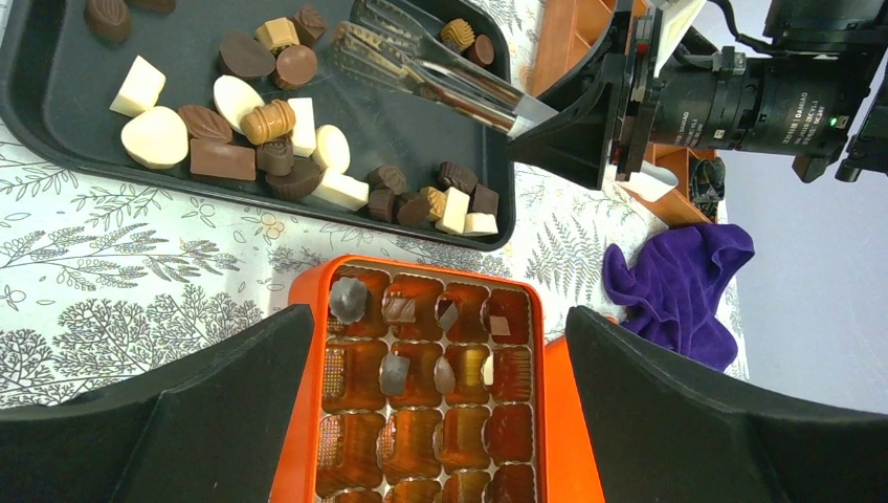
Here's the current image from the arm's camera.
If I wanted my jaws lined up with the black tray at <63, 70>, how far would I slide sideways? No need to be exact.
Left by 8 inches.
Does the orange compartment box at <417, 421> lie on the left-hand or right-hand side of the gripper?
Left.
How deep is the orange compartment box at <417, 421> relative to the fingertips, in the gripper's pointing direction? No need to be exact.
Roughly 1 inch.
How far must the jaws travel forward to reach the level of the black tray at <63, 70>? No need to be exact.
Roughly 6 inches.
